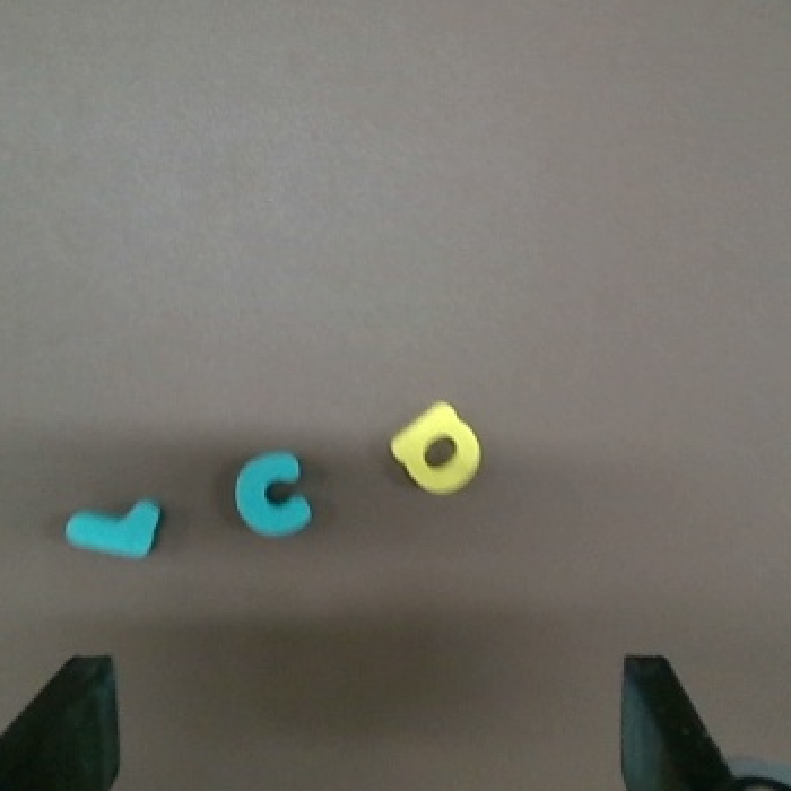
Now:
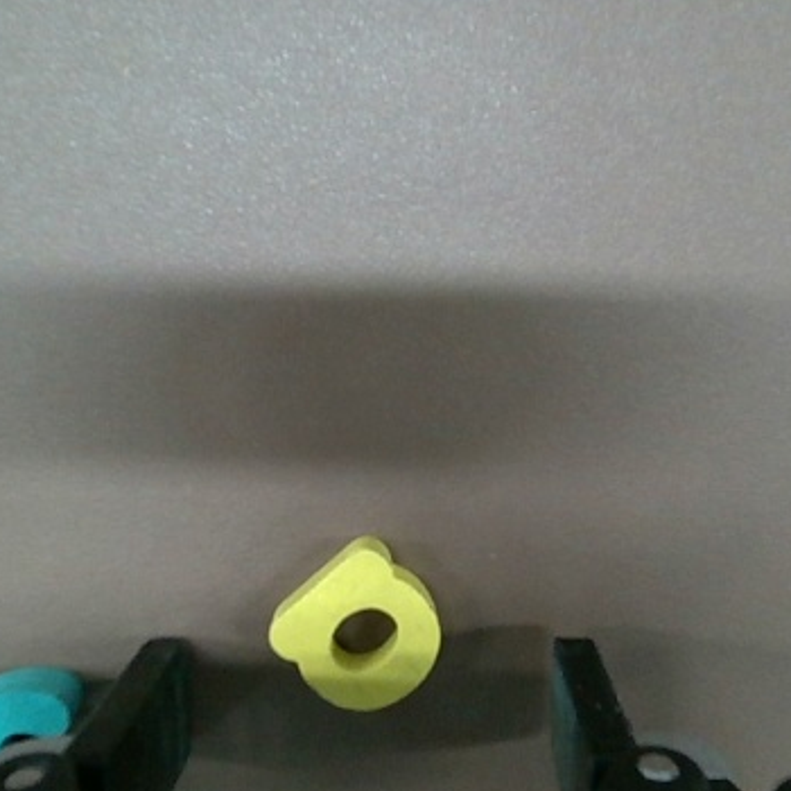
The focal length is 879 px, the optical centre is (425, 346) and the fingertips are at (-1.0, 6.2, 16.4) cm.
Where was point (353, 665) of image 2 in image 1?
[434, 468]
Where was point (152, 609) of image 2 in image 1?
[323, 434]
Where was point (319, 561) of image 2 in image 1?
[419, 412]
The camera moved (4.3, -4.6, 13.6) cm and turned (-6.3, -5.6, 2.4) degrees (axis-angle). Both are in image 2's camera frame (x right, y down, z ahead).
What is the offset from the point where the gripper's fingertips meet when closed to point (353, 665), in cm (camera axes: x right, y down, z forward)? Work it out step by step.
Same point in image 1: (434, 468)
Lens distortion: small
Without the rotation = (434, 468) rotated by (6.3, 5.6, -2.4) degrees = (523, 369)
Disparity in y = 369 - 665 = -296 px
Pixels from centre = 369 - 346 = 23 px
Depth = (focal length · move down - pixels from centre · move ahead) / disparity = (879 · (-4.6) - 23 · 13.6) / (-296) = (-4043.4 - 312.8) / (-296) = -4356.2 / (-296) = 14.7 cm
Right of the camera = (x - centre x) · depth / focal length = (353 - 425) · 14.7 / 879 = -1.2 cm
Down from the camera = (y - centre y) · depth / focal length = (665 - 346) · 14.7 / 879 = 5.3 cm
Offset = (right, down, depth) - fingertips = (-1.2, 5.3, 14.7) - (-1.0, 6.2, 16.4) = (-0.2, -0.9, -1.7) cm
Between the fingers? maybe
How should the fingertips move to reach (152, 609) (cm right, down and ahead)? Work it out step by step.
Same point in image 1: (323, 434)
Lens distortion: small
Without the rotation = (323, 434) rotated by (6.3, 5.6, -2.4) degrees = (411, 339)
Disparity in y = 339 - 609 = -270 px
Pixels from centre = 339 - 346 = -7 px
Depth = (focal length · move down - pixels from centre · move ahead) / disparity = (879 · (-4.6) - (-7) · 13.6) / (-270) = (-4043.4 - (-95.2)) / (-270) = -3948.2 / (-270) = 14.6 cm
Right of the camera = (x - centre x) · depth / focal length = (152 - 425) · 14.6 / 879 = -4.5 cm
Down from the camera = (y - centre y) · depth / focal length = (609 - 346) · 14.6 / 879 = 4.4 cm
Offset = (right, down, depth) - fingertips = (-4.5, 4.4, 14.6) - (-1.0, 6.2, 16.4) = (-3.5, -1.8, -1.8) cm
Between the fingers? no
